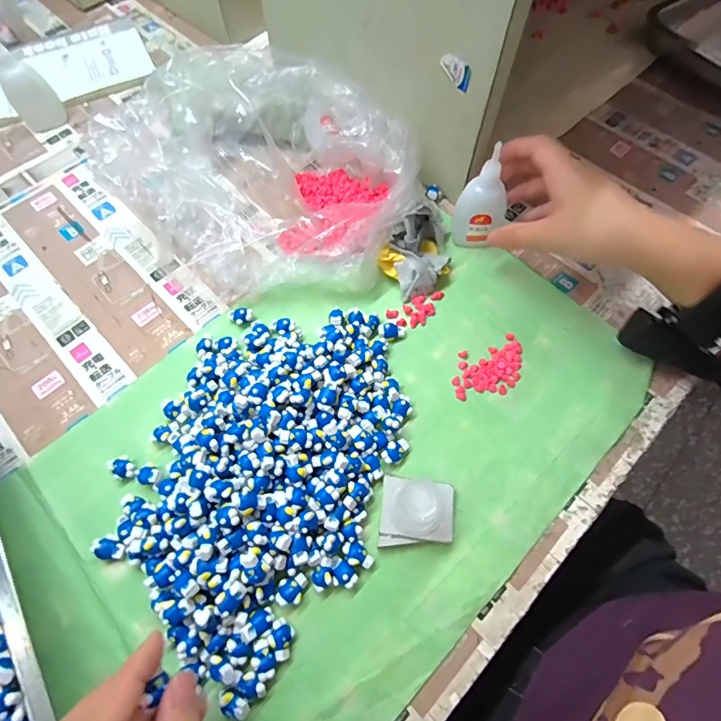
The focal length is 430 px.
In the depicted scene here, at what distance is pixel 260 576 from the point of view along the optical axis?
26.5 cm

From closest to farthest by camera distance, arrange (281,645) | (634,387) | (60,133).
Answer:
(281,645) → (634,387) → (60,133)

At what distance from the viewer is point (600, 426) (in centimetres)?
32.7

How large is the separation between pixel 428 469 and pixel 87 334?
12.27 inches

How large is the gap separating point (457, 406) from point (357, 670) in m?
0.189

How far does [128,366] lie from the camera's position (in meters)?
0.361

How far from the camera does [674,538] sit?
0.915 meters

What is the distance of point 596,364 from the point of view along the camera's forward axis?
34.9 cm

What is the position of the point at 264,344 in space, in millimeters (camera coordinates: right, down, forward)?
(-78, -13, 345)

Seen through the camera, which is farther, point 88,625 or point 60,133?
point 60,133

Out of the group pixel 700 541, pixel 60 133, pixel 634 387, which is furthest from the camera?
pixel 700 541

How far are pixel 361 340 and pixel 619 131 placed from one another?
38.3cm

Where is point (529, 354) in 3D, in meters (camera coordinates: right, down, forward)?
(0.141, -0.005, 0.356)

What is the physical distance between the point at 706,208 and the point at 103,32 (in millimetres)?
733

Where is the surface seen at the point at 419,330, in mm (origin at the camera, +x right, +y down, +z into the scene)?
(51, -26, 369)

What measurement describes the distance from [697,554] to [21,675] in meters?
1.138

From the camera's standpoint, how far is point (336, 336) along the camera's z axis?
343 millimetres

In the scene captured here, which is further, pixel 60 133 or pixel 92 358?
pixel 60 133

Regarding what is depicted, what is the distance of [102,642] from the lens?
276 millimetres

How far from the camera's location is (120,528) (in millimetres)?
296

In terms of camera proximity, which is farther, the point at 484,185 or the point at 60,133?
the point at 60,133

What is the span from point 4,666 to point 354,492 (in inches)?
8.48

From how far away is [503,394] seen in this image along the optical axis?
34.1 centimetres
